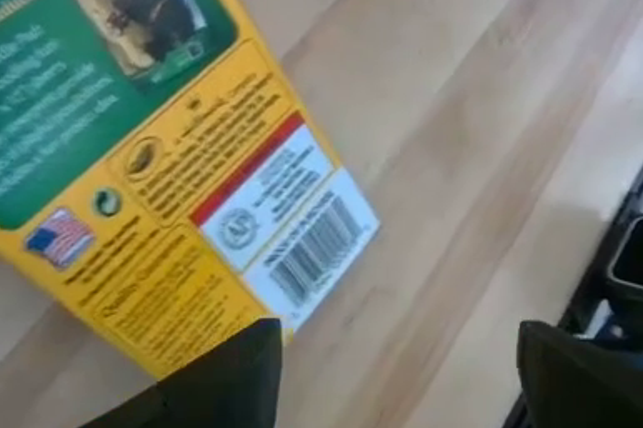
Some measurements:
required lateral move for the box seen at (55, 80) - Left
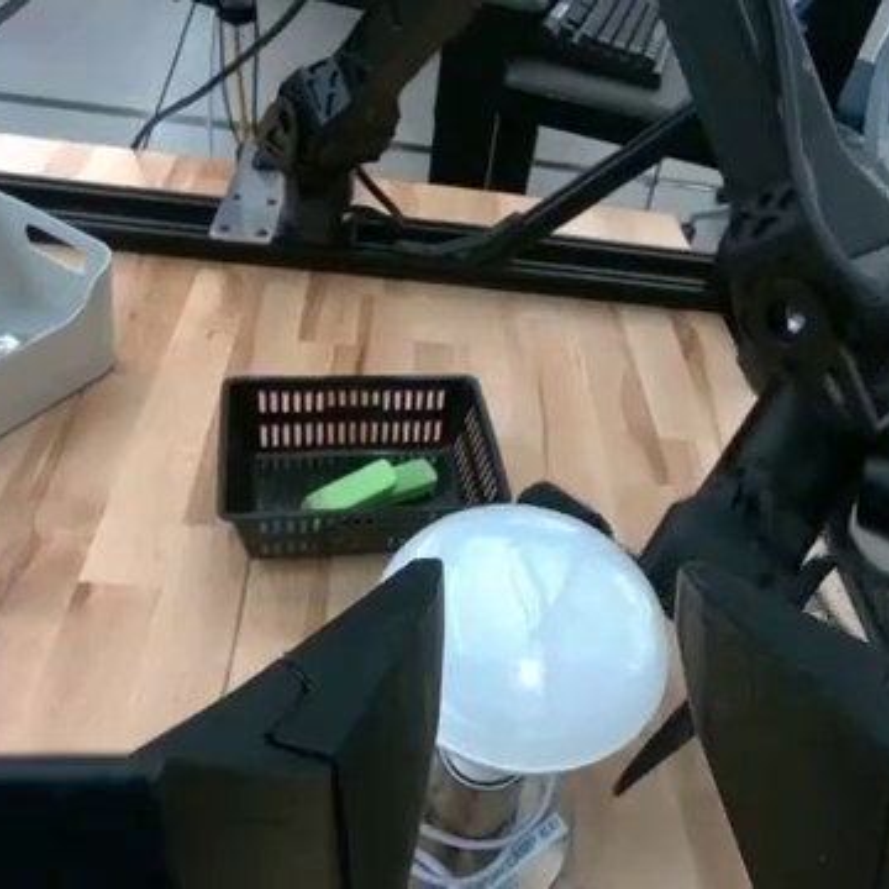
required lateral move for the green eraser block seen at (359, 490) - Left
